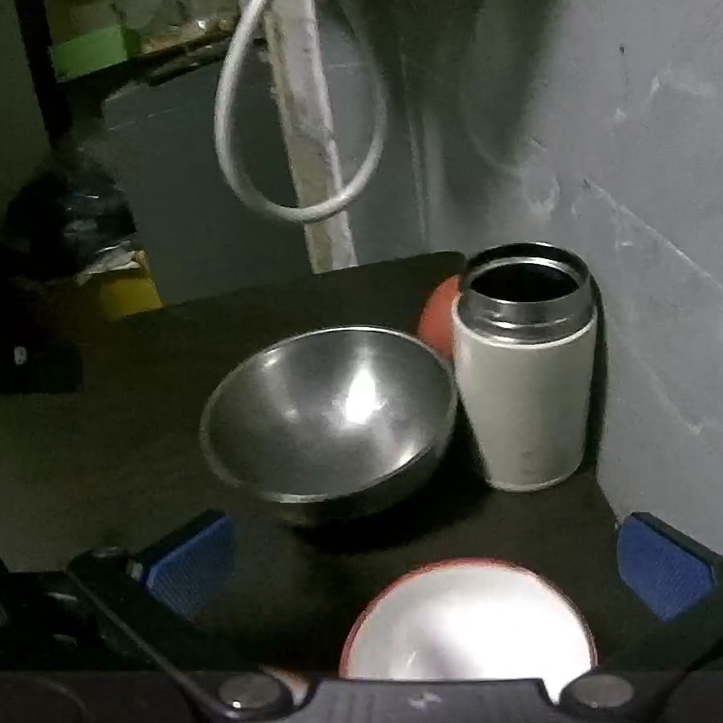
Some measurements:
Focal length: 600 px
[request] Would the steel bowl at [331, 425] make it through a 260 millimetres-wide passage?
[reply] Yes
